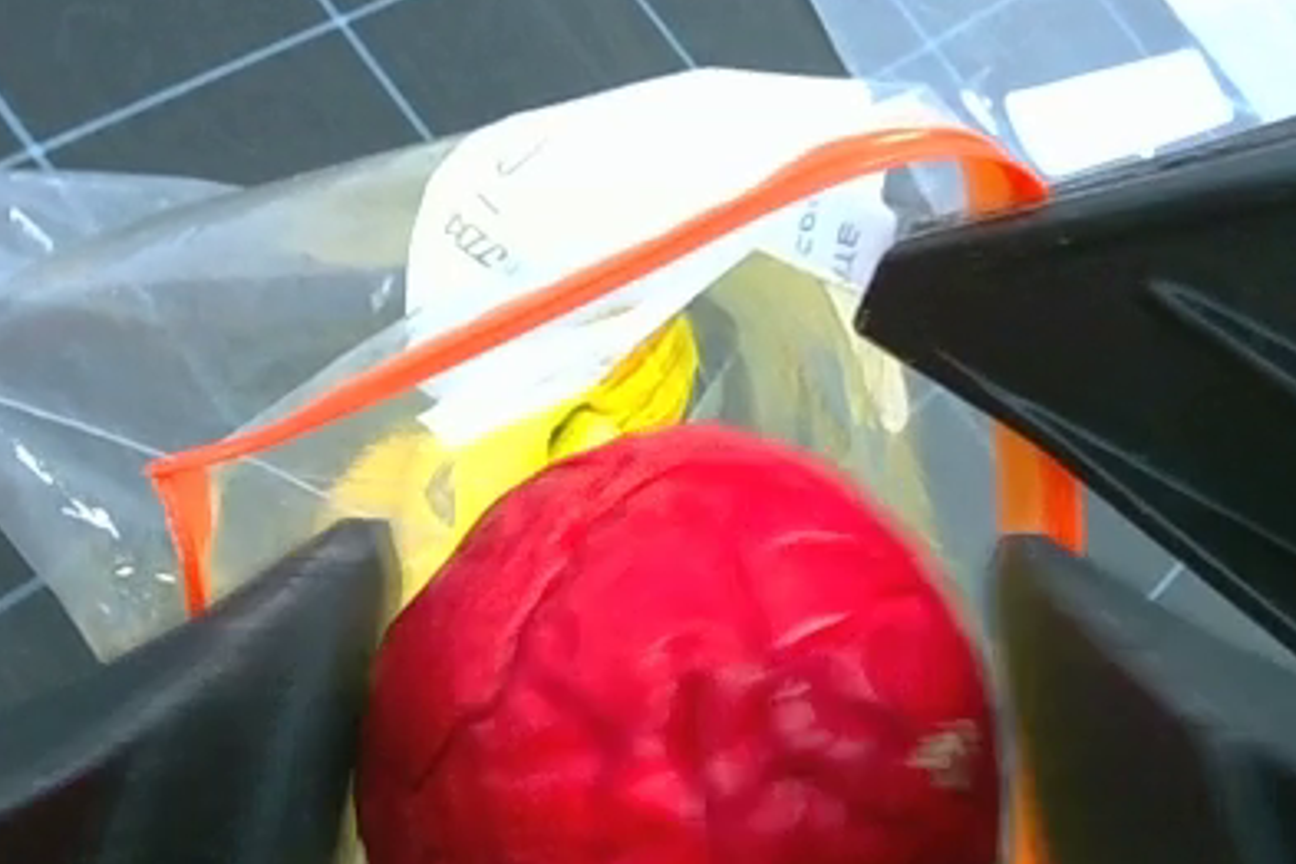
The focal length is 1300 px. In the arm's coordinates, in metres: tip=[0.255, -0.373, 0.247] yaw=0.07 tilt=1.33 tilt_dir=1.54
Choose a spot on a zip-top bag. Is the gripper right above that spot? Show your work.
Zip-top bag: at (61, 334)
Spot straight below the gripper: (693, 564)
Error right in the image ≈ -0.099 m
Error up in the image ≈ 0.117 m
Image right, in the arm's axes = (cos(yaw), sin(yaw)) = (cos(0.07), sin(0.07)) = (0.998, 0.070)
Image up, in the arm's axes = (-sin(yaw), cos(yaw)) = (-0.070, 0.998)
Move = error right × image right + error up × image up = -0.099 × (0.998, 0.070) + 0.117 × (-0.070, 0.998) = (-0.107, 0.110) m
New position = tip + move = (0.255, -0.373) + (-0.107, 0.110) = (0.148, -0.263) m
Length of the move = √((-0.107)² + 0.110²) = 0.153 m
Lined up (within 0.02 m)? 0.153 ≥ 0.02, so no
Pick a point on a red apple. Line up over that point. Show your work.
Red apple: at (654, 845)
Spot straight below the gripper: (693, 564)
Error right in the image ≈ -0.014 m
Error up in the image ≈ -0.034 m
Image right, in the arm's axes = (cos(yaw), sin(yaw)) = (cos(0.07), sin(0.07)) = (0.998, 0.070)
Image up, in the arm's axes = (-sin(yaw), cos(yaw)) = (-0.070, 0.998)
Move = error right × image right + error up × image up = -0.014 × (0.998, 0.070) + (-0.034) × (-0.070, 0.998) = (-0.012, -0.035) m
New position = tip + move = (0.255, -0.373) + (-0.012, -0.035) = (0.243, -0.408) m
Length of the move = √((-0.012)² + (-0.035)²) = 0.037 m
Already lined up (within 0.02 m)? 0.037 ≥ 0.02, so no
